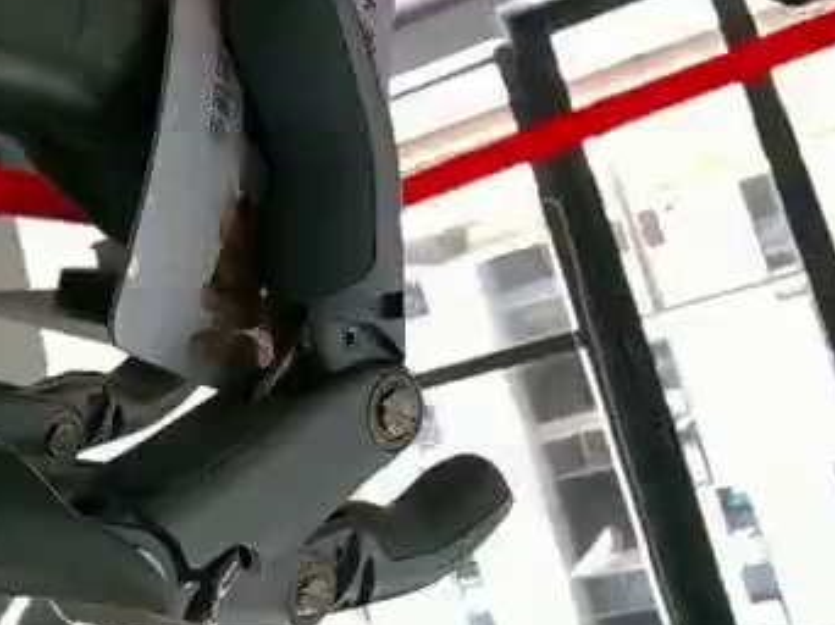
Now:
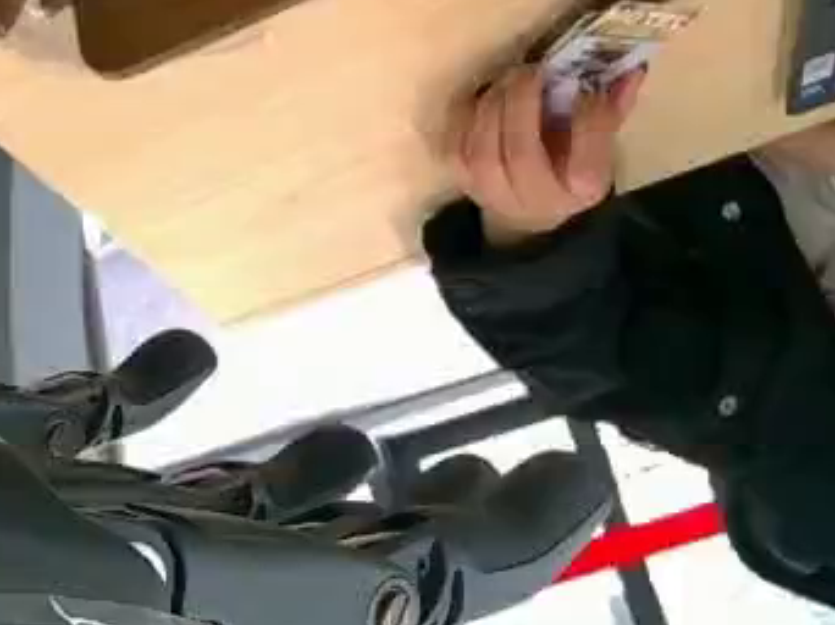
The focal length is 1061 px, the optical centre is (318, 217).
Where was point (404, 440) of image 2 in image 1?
[534, 15]
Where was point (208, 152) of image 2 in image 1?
out of view
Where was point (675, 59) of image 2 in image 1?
out of view
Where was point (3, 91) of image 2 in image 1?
out of view
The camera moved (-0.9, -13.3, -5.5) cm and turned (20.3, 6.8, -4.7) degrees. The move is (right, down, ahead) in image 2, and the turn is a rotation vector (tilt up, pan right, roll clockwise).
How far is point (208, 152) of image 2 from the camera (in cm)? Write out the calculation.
Same point in image 1: out of view, so can't triangulate
Depth by eye ~ 52.0 cm
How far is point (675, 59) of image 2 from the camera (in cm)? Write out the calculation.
Same point in image 1: out of view, so can't triangulate
Depth by eye ~ 54.0 cm
